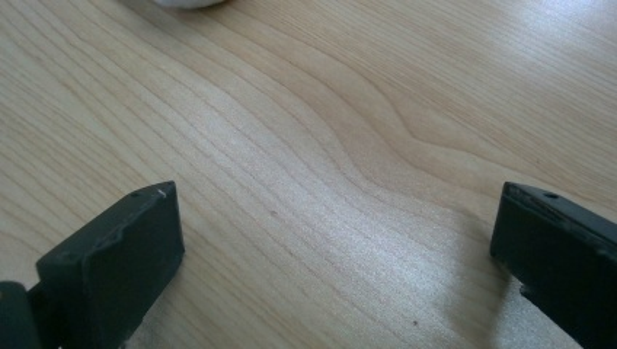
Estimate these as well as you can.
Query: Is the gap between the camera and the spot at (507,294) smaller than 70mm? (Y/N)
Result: N.
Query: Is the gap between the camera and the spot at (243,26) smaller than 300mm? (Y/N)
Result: Y.
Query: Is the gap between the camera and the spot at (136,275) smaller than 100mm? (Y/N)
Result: Y.
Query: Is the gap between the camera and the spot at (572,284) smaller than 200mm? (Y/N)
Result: Y.
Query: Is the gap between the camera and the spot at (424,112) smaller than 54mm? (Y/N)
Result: N.
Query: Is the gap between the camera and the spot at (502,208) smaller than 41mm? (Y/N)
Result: N.
